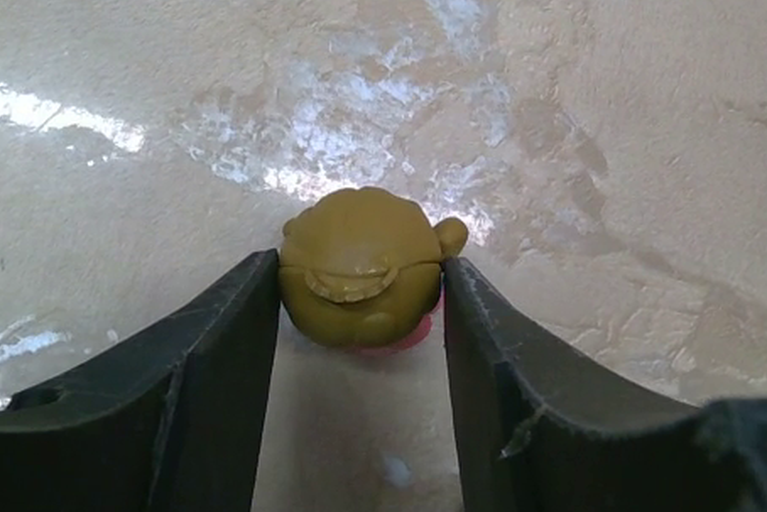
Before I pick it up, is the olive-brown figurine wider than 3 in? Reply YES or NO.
NO.
